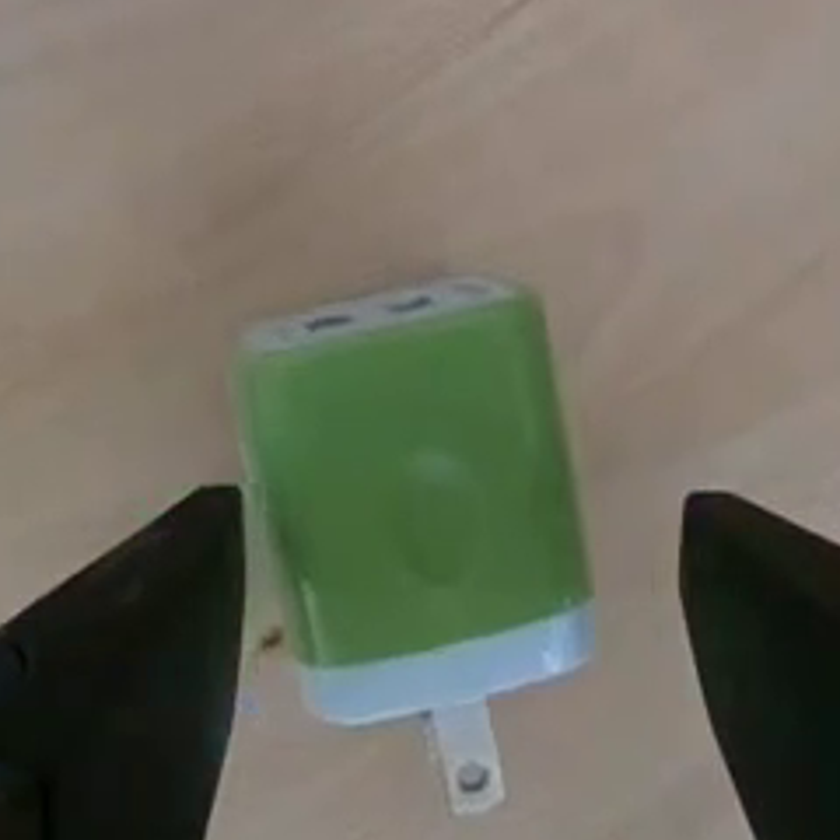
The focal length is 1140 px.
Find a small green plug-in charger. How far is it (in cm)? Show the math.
Position in the image: (411, 502)
Edges: (283, 577), (576, 525)
Apparent size = sqrt((576 - 283)^2 + (577 - 525)^2) = 298 px
Actual size ≈ 3.0 cm
Depth = focal length * actual size / apparent size = 1140 * 3.0 / 298 = 11.5 cm
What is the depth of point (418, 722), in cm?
14.8
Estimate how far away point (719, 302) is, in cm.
14.5
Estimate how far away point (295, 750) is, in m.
0.15
